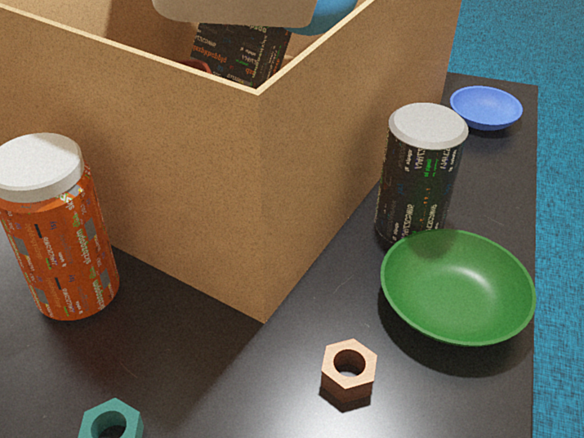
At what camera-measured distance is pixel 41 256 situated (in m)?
0.446

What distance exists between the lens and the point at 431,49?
63.8 centimetres

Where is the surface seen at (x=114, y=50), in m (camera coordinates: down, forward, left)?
(-0.112, 0.401, 0.118)

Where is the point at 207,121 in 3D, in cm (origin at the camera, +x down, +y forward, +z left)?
(-6.4, 39.5, 5.5)

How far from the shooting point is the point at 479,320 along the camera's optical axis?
50.9 cm

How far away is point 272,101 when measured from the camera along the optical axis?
1.231 feet

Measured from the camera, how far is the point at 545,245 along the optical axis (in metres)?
1.525

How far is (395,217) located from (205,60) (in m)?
0.298

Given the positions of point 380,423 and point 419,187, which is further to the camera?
point 419,187

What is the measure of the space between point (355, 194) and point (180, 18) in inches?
9.07

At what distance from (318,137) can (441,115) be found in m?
0.125

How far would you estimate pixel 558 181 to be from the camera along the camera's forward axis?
5.597 feet

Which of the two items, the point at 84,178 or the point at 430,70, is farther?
the point at 430,70

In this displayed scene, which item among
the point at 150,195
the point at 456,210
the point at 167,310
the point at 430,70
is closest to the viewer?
the point at 150,195

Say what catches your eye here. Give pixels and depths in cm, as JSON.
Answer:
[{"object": "bowl", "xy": [486, 107], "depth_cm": 74.2}, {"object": "jar", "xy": [54, 224], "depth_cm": 42.9}, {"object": "nut", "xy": [354, 358], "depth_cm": 47.3}]

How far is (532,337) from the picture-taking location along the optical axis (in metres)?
0.503

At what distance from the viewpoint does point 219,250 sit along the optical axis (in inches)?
18.83

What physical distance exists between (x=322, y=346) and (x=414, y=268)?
0.116 meters
